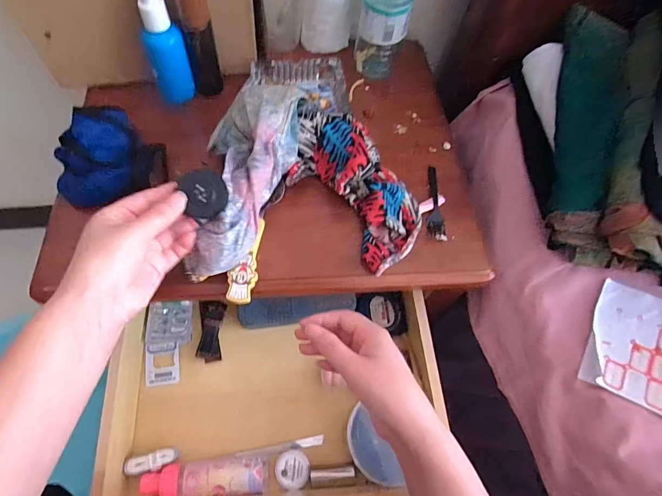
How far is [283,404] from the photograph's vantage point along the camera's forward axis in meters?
0.487

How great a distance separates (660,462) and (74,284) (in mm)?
540

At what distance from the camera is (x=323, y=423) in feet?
1.553

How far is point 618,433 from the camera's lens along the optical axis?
15.82 inches

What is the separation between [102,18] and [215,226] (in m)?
0.678

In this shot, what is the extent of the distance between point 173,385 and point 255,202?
0.272 m

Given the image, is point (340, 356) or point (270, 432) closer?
point (340, 356)

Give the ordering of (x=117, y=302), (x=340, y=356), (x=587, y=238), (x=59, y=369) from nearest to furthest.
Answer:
(x=59, y=369) < (x=117, y=302) < (x=340, y=356) < (x=587, y=238)

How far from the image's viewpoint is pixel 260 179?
15.07 inches

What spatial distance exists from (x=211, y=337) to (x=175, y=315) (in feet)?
0.193

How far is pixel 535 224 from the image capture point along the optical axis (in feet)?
1.557

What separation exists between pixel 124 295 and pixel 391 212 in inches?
10.93

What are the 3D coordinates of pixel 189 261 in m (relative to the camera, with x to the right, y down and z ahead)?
(-0.140, 0.013, 0.367)

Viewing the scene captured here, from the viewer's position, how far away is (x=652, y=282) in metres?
0.462

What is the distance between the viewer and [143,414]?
46.0cm

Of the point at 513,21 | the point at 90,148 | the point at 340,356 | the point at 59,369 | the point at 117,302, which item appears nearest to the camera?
the point at 59,369

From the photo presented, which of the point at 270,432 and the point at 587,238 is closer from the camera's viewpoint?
the point at 587,238

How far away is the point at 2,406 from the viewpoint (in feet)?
0.752

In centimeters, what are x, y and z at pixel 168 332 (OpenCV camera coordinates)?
(-21.8, 11.4, 49.8)

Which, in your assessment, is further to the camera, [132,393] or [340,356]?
[132,393]

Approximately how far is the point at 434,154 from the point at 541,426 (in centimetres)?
34.6

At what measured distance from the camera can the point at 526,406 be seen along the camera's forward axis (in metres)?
0.475

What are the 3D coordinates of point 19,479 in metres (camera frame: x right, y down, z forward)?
(-0.200, 0.148, 0.232)
